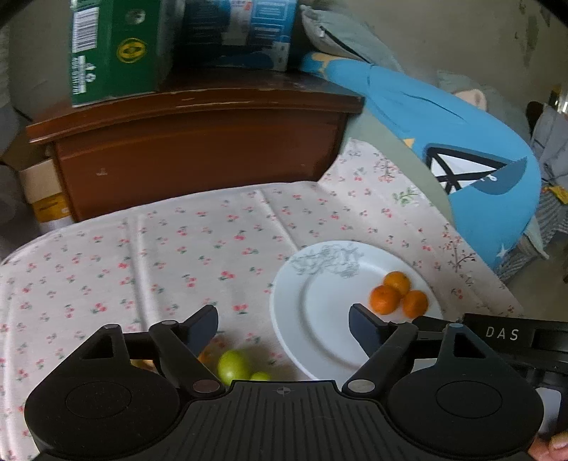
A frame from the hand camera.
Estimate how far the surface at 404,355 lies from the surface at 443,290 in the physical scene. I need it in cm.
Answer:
29.6
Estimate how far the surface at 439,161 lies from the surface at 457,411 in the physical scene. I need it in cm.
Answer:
32.4
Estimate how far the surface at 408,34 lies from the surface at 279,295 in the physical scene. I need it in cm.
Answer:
99.0
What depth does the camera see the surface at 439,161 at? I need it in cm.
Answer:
28.7
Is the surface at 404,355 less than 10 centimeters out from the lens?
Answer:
Yes.
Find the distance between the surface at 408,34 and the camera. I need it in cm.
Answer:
64.2
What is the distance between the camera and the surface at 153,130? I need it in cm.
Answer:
29.1
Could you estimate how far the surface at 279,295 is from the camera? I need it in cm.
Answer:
27.6
